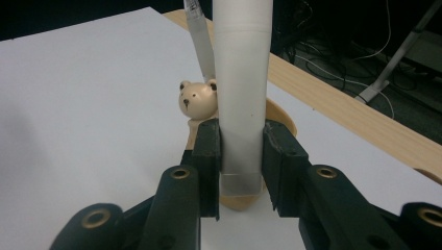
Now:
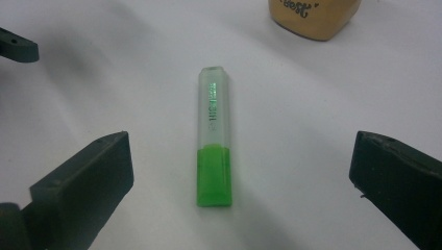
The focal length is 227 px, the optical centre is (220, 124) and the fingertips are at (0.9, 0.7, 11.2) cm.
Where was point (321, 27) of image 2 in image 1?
[241, 200]
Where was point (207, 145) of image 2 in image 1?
out of view
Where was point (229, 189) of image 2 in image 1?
out of view
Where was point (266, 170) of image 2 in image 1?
out of view
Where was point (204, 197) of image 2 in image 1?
out of view
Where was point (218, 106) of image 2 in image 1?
out of view
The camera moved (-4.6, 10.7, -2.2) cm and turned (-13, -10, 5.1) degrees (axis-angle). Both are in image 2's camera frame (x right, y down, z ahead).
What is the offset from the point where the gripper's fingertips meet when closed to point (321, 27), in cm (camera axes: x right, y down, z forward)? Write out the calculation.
Same point in image 1: (241, 200)
Lens distortion: small
Without the rotation = (241, 200) rotated by (13, 10, -5.1) degrees = (285, 144)
Disparity in y = 144 − 27 = 117 px
Pixels from centre = 144 − 124 = 20 px
Depth = (focal length × move down − pixels from centre × move ahead) / disparity = (227 × 10.7 − 20 × (-2.2)) / 117 = (2428.9 − (-44)) / 117 = 2472.9 / 117 = 21.1 cm
Right of the camera = (x − centre x) × depth / focal length = (321 − 220) × 21.1 / 227 = 9.4 cm
Down from the camera = (y − centre y) × depth / focal length = (27 − 124) × 21.1 / 227 = -9.0 cm
Offset = (right, down, depth) − fingertips = (9.4, -9.0, 21.1) − (0.9, 0.7, 11.2) = (8.5, -9.7, 9.9) cm
Between the fingers? no
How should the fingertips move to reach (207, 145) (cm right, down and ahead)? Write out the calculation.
Same point in image 1: out of view, so can't triangulate
Depth ≈ 16.6 cm
Right of the camera = (x − centre x) × depth / focal length = (207 − 220) × 16.6 / 227 = -1.0 cm
Down from the camera = (y − centre y) × depth / focal length = (145 − 124) × 16.6 / 227 = 1.5 cm
Offset = (right, down, depth) − fingertips = (-1.0, 1.5, 16.6) − (0.9, 0.7, 11.2) = (-1.9, 0.8, 5.4) cm
Between the fingers? no
